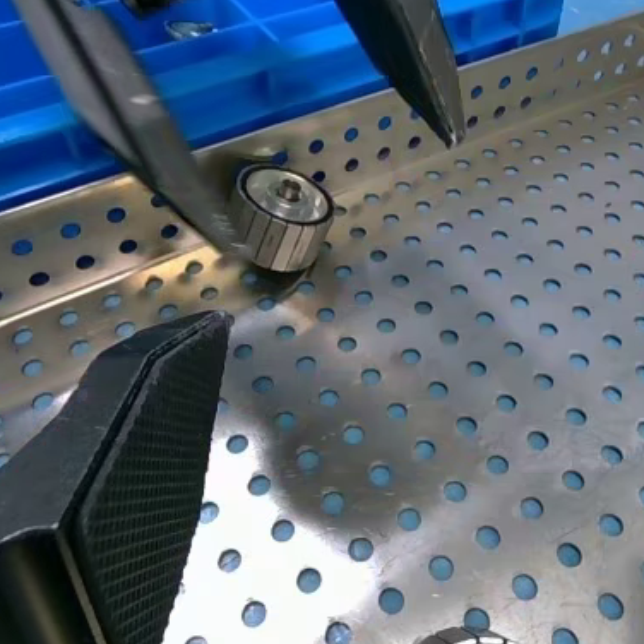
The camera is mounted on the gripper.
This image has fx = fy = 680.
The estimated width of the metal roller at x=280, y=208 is 3.3 cm.
